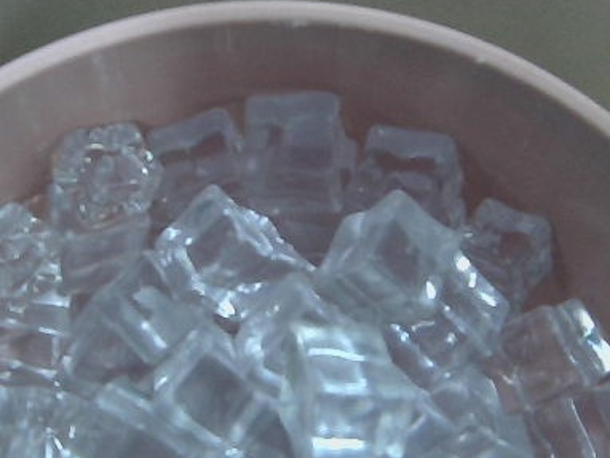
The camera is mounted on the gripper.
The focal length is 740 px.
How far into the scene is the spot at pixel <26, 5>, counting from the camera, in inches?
It's about 8.3in away.
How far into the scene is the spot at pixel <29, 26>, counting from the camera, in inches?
It's about 8.3in away.
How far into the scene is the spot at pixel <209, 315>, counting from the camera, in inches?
It's about 6.9in away.
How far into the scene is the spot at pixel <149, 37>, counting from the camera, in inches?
It's about 4.8in away.
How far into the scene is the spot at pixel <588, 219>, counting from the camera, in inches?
It's about 6.5in away.
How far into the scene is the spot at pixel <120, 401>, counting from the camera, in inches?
It's about 6.8in away.
